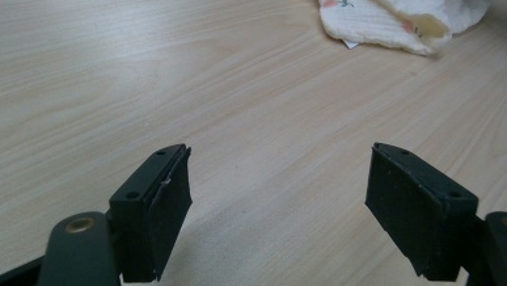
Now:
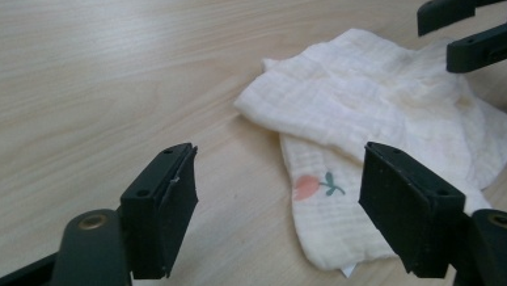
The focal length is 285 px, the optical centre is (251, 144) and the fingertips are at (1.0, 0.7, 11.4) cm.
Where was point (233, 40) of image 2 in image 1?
[234, 21]
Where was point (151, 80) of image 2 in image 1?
[151, 59]
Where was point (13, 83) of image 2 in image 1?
[16, 63]
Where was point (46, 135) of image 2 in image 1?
[47, 111]
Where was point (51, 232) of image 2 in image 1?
[51, 201]
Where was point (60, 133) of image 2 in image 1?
[61, 108]
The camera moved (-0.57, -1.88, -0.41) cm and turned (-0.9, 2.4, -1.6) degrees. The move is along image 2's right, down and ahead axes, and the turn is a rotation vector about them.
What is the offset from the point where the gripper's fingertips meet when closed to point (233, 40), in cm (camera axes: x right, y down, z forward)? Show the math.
In image 1: (234, 21)
Lens distortion: small
With the camera's turn undone = (234, 21) rotated by (0.9, -2.4, 1.6) degrees = (225, 15)
Disparity in y = 15 - 40 = -25 px
Pixels from centre = 15 - 144 = -129 px
Depth = (focal length * move down - pixels from centre * move ahead) / disparity = (285 * (-1.88) - (-129) * (-0.41)) / (-25) = (-535.8 - 52.89) / (-25) = -588.69 / (-25) = 23.5 cm
Right of the camera = (x - centre x) * depth / focal length = (233 - 251) * 23.5 / 285 = -1.5 cm
Down from the camera = (y - centre y) * depth / focal length = (40 - 144) * 23.5 / 285 = -8.6 cm
Offset = (right, down, depth) - fingertips = (-1.5, -8.6, 23.5) - (1.0, 0.7, 11.4) = (-2.5, -9.3, 12.1) cm
Between the fingers? no
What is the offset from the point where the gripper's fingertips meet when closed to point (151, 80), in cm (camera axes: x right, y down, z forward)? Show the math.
In image 1: (151, 59)
Lens distortion: small
With the camera's turn undone = (151, 59) rotated by (0.9, -2.4, 1.6) degrees = (139, 50)
Disparity in y = 50 - 80 = -30 px
Pixels from centre = 50 - 144 = -94 px
Depth = (focal length * move down - pixels from centre * move ahead) / disparity = (285 * (-1.88) - (-94) * (-0.41)) / (-30) = (-535.8 - 38.54) / (-30) = -574.34 / (-30) = 19.1 cm
Right of the camera = (x - centre x) * depth / focal length = (151 - 251) * 19.1 / 285 = -6.7 cm
Down from the camera = (y - centre y) * depth / focal length = (80 - 144) * 19.1 / 285 = -4.3 cm
Offset = (right, down, depth) - fingertips = (-6.7, -4.3, 19.1) - (1.0, 0.7, 11.4) = (-7.7, -5.0, 7.7) cm
Between the fingers? no
